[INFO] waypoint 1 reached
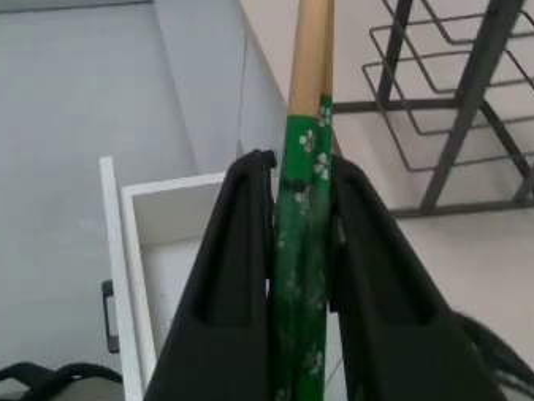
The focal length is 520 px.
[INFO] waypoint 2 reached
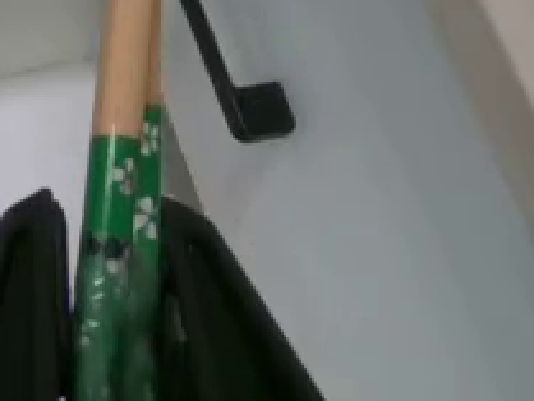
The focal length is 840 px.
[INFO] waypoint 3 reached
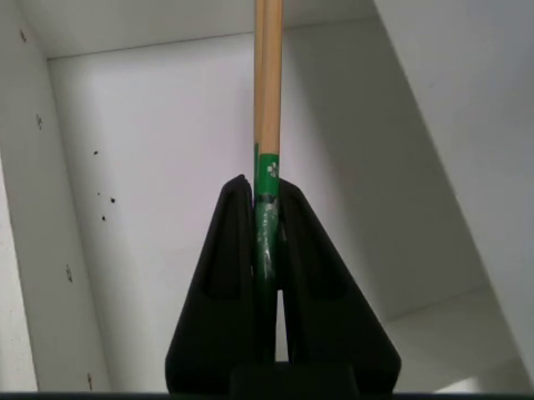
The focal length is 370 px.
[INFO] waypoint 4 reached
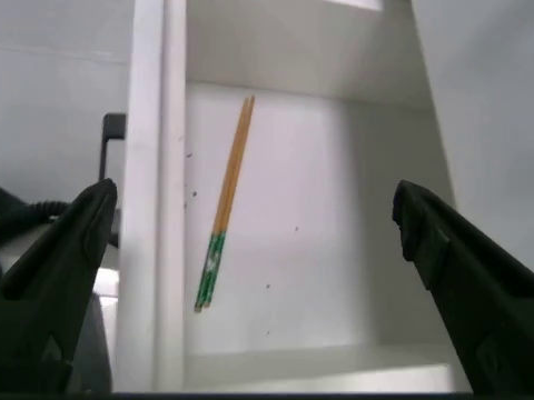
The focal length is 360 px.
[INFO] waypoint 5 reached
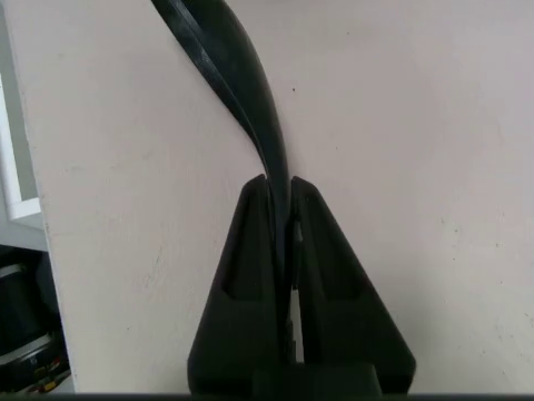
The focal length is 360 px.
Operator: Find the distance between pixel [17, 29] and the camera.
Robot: 11.8 cm
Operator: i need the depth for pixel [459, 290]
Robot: 11.4 cm
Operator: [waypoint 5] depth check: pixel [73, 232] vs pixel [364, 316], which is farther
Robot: pixel [73, 232]
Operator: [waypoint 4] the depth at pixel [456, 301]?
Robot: 9.4 cm
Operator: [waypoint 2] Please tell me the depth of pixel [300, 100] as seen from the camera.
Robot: 31.7 cm
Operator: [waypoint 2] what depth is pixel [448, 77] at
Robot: 24.4 cm
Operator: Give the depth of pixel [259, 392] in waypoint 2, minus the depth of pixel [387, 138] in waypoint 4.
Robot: -34.7 cm
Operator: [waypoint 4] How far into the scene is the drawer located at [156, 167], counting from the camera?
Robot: 18.9 cm
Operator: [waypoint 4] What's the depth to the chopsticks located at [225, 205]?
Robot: 36.0 cm
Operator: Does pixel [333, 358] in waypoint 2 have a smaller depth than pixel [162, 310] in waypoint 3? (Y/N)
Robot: N
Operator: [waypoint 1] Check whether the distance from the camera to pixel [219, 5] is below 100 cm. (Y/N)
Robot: Y
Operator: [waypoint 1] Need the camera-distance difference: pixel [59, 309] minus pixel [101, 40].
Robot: -52.7 cm
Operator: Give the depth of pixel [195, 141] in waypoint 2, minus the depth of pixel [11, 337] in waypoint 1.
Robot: -68.9 cm
